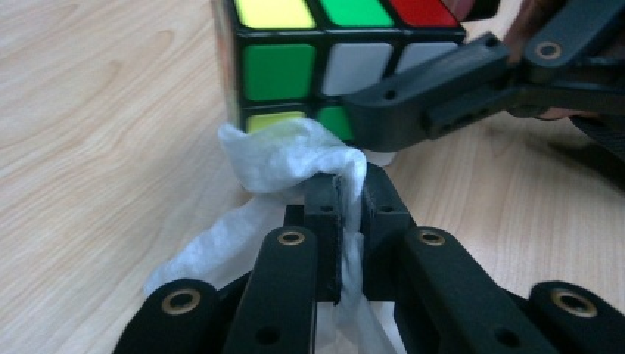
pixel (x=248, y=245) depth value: 12.2cm
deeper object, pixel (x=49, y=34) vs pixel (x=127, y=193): Pixel (x=49, y=34)
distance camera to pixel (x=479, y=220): 16.5cm
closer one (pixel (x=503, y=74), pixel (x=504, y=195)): Pixel (x=503, y=74)
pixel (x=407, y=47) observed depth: 9.9cm
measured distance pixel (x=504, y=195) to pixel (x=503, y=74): 9.6cm
